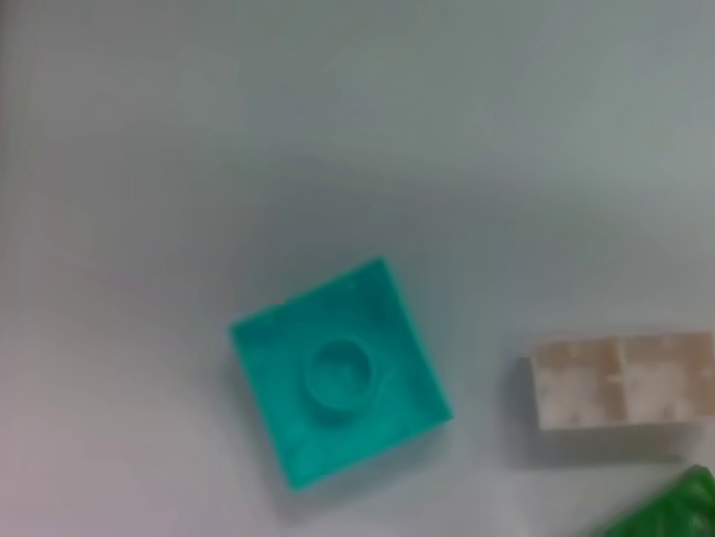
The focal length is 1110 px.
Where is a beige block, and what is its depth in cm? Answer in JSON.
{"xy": [644, 378], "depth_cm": 19.4}
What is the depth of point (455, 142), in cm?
21.8
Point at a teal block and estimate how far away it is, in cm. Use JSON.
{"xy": [341, 382], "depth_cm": 20.3}
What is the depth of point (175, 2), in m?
0.230
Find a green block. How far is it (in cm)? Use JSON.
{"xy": [692, 510], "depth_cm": 19.1}
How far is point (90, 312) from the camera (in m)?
0.218
